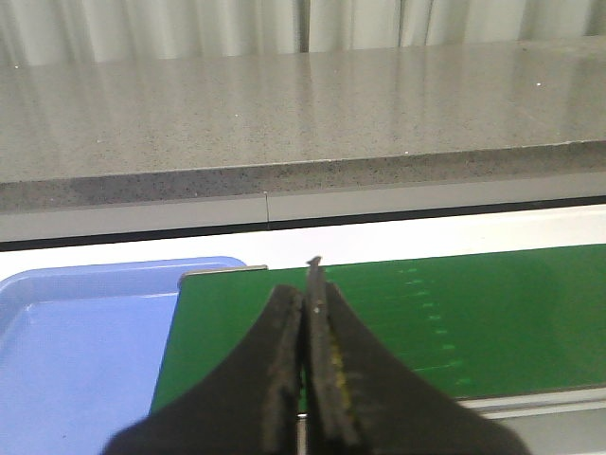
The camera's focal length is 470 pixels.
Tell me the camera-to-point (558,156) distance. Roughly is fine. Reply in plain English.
Measured from the camera, point (558,156) is 59 cm away.

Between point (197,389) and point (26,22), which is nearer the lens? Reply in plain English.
Comparing point (26,22) and point (197,389), the smaller distance from the camera belongs to point (197,389).

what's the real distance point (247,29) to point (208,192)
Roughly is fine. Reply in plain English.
The estimated distance from point (208,192) to point (247,29) is 65 cm.

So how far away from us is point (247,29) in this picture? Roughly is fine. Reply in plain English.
The camera is separated from point (247,29) by 109 cm.

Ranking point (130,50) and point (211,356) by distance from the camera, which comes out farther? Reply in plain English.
When point (130,50) and point (211,356) are compared by camera distance, the farther is point (130,50).

